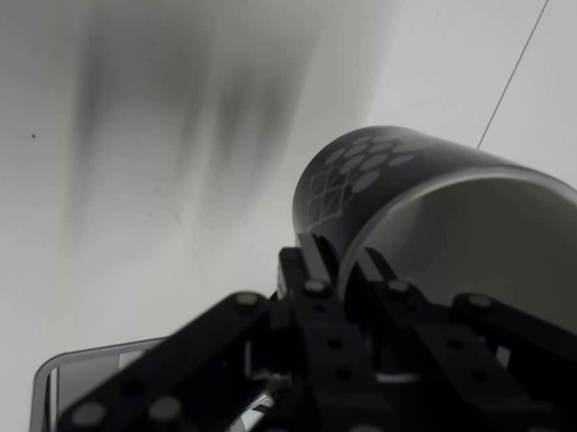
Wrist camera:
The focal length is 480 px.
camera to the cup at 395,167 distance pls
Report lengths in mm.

162 mm, roughly.

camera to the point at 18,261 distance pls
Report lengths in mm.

242 mm, roughly.

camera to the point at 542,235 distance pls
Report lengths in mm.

188 mm, roughly.

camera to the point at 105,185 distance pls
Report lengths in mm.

249 mm, roughly.

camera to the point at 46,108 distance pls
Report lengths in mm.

215 mm, roughly.

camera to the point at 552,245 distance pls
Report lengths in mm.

184 mm, roughly.

